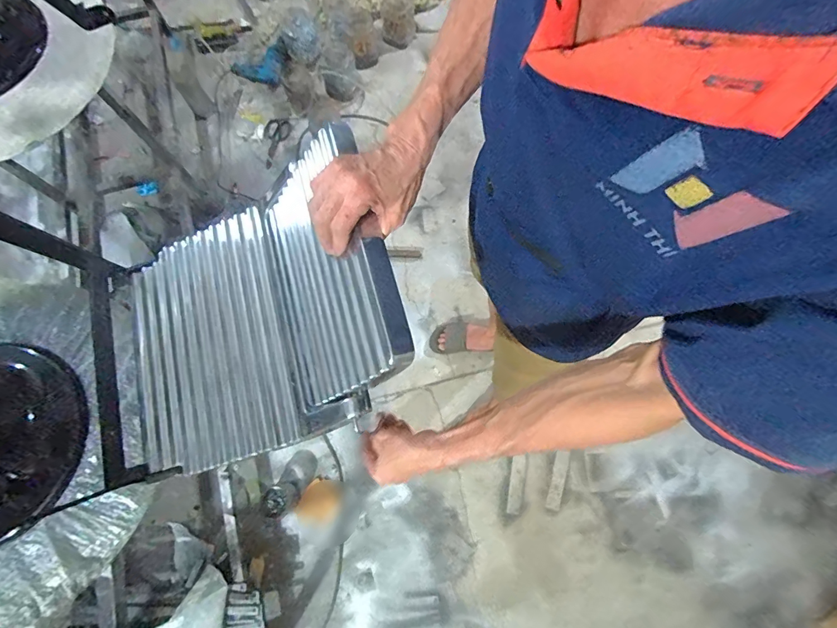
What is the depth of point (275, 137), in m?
1.73
